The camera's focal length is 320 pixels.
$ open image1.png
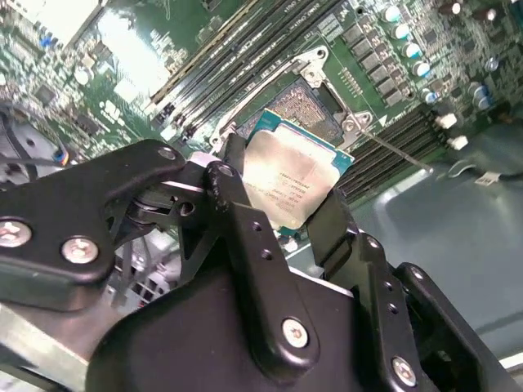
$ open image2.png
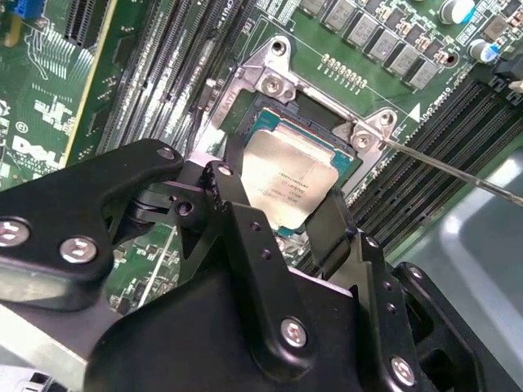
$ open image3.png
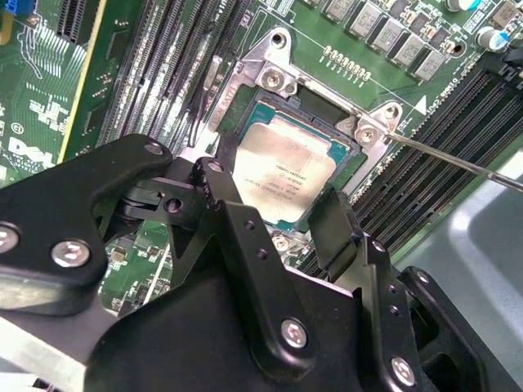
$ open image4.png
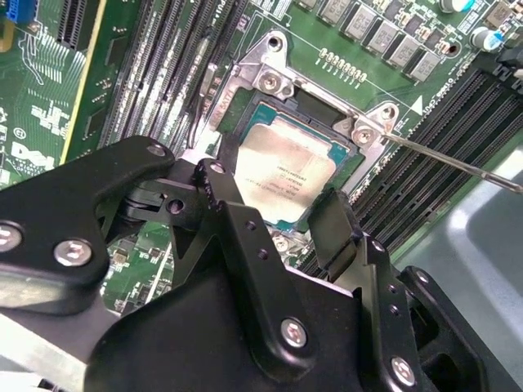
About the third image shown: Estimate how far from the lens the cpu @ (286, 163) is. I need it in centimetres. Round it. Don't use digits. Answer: Fourteen centimetres.
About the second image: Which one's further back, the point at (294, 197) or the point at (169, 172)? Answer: The point at (294, 197).
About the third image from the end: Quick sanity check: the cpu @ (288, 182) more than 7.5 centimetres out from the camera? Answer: Yep.
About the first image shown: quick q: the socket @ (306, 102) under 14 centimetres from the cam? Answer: Nope.
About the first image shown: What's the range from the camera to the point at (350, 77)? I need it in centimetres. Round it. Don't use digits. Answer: Twenty-two centimetres.
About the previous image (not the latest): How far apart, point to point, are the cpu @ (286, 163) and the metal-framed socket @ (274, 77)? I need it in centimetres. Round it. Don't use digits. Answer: Four centimetres.
